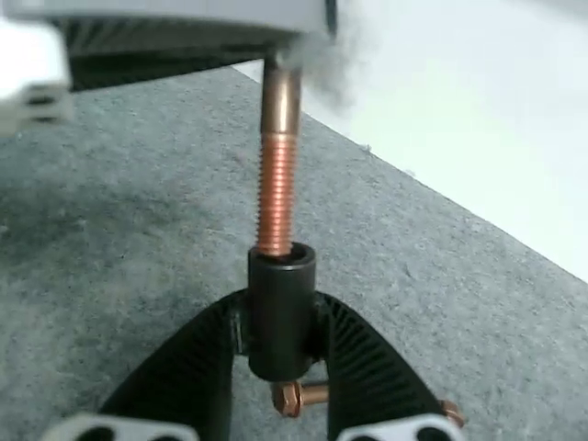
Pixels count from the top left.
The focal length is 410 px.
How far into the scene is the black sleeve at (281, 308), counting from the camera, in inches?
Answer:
Depth: 4.3 inches.
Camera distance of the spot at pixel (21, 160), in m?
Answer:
I'd estimate 0.303 meters.
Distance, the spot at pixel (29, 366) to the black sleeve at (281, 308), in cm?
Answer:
Approximately 15.5 centimeters.
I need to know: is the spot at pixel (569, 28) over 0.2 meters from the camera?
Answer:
yes
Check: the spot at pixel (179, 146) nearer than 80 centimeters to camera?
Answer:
yes
